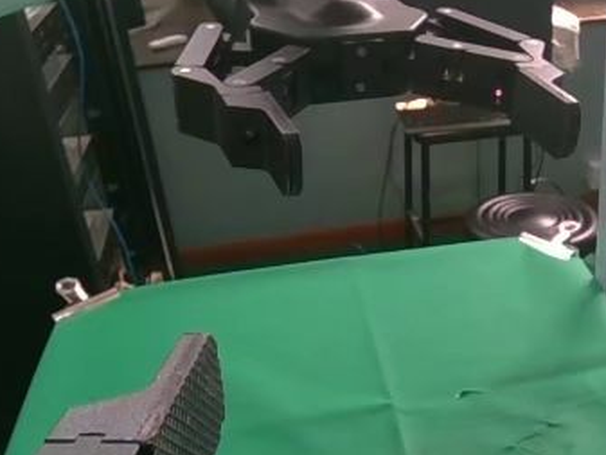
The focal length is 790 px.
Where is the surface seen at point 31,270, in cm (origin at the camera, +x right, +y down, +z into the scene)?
(-59.1, 10.2, 184.6)

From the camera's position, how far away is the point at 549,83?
311 mm

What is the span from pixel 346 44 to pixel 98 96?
77.74 inches

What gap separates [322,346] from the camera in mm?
808

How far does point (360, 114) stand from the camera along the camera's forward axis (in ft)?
8.349

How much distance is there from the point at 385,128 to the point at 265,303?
1.741 m

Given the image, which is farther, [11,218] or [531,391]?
[11,218]

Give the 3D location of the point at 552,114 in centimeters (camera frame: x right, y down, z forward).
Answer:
(10.0, -4.5, 30.8)

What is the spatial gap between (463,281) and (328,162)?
1.747 metres

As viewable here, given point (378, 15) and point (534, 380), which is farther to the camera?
point (534, 380)

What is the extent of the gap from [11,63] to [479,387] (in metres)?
1.273

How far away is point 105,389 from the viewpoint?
793 mm

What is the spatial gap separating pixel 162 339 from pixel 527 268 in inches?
16.42

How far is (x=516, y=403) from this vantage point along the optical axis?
688 millimetres

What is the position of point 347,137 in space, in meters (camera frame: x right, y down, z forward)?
(0.153, -0.285, 2.576)

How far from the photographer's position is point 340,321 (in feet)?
2.785

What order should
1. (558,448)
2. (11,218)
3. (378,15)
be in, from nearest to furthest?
(378,15)
(558,448)
(11,218)

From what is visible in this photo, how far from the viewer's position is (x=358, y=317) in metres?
0.849

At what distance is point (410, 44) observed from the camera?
0.347 metres

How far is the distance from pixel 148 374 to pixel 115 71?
4.990ft

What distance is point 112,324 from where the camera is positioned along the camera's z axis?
897mm

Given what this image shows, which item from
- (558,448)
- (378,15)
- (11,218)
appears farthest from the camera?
(11,218)

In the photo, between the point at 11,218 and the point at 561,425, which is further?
the point at 11,218
